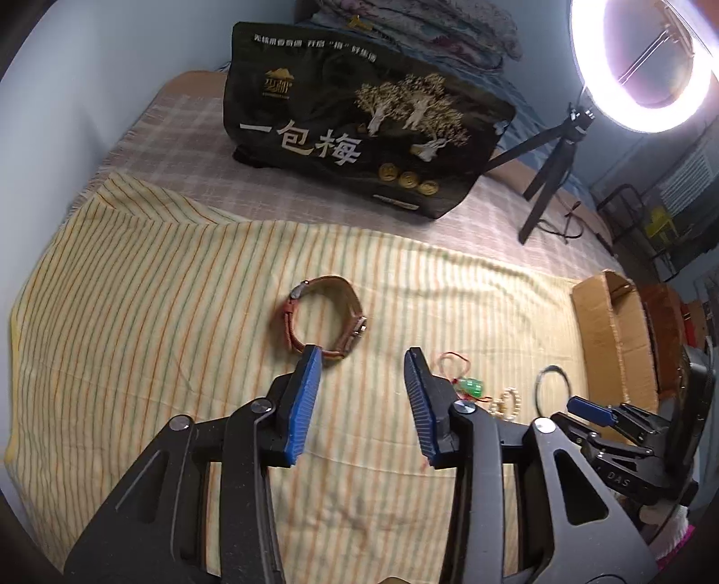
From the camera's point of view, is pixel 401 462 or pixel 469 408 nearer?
pixel 469 408

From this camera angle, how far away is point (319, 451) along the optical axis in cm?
15.9

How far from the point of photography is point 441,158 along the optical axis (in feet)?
0.707

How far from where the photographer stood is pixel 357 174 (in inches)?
9.43

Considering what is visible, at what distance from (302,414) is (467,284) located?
21.5 centimetres

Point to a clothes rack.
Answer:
[629, 187]

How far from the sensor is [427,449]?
0.068 m

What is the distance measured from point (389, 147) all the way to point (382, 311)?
0.138 metres

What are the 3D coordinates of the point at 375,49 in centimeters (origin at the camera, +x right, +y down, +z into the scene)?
(1.1, -16.7, 14.5)

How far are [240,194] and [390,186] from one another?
5.42 inches

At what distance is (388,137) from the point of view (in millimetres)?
208

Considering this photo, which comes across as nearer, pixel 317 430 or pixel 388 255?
pixel 317 430

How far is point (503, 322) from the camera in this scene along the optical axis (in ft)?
0.817

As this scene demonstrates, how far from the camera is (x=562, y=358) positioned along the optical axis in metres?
0.255

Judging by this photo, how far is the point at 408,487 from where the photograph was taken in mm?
162

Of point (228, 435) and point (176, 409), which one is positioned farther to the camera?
point (176, 409)

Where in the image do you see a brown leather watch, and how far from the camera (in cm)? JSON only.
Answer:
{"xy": [326, 317], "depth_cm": 20.1}

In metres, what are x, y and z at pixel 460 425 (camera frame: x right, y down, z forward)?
(0.029, 0.041, 0.069)

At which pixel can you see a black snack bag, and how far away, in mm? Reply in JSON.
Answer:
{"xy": [360, 121], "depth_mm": 200}

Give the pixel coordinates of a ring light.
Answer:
(643, 63)

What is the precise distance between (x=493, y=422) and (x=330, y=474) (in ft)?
0.449
